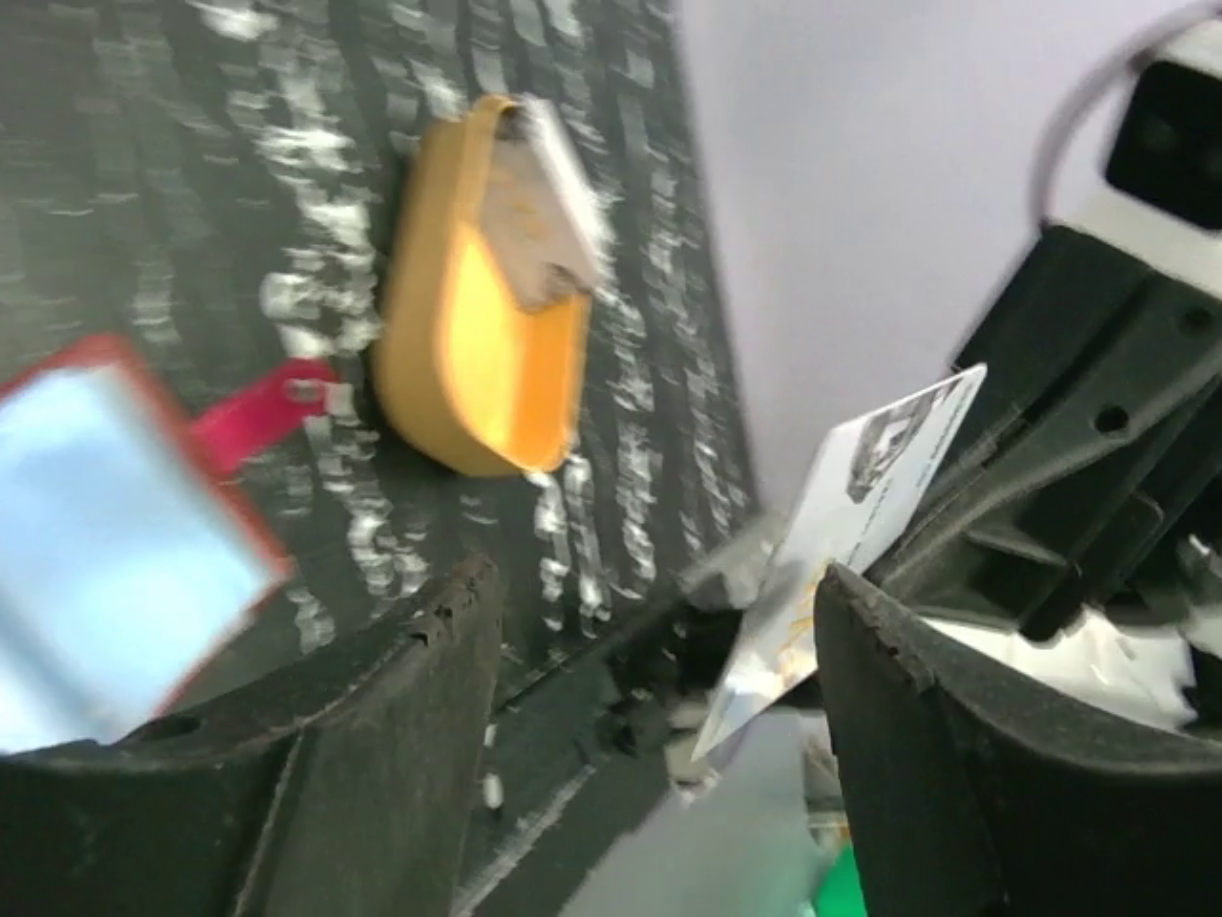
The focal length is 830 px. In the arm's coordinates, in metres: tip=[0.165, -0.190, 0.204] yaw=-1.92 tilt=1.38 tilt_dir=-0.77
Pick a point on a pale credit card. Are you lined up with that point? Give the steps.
Pale credit card: pixel (881, 453)
Going straight down, the gripper lands at: (53, 594)
Gap right in the picture: about 0.006 m
Gap up in the picture: about 0.018 m
Picture right, in the arm's axes = (cos(yaw), sin(yaw)) = (cos(-1.92), sin(-1.92)) = (-0.342, -0.940)
Picture up, in the arm's axes = (-sin(yaw), cos(yaw)) = (0.940, -0.342)
Move = gap right * picture right + gap up * picture up = 0.006 * (-0.342, -0.940) + 0.018 * (0.940, -0.342) = (0.015, -0.012) m
Target = tip + move = (0.165, -0.190) + (0.015, -0.012) = (0.180, -0.202) m
Distance to move = sqrt(0.015^2 + (-0.012)^2) = 0.019 m
Lined up (within 0.02 m)? 0.019 < 0.02, so yes
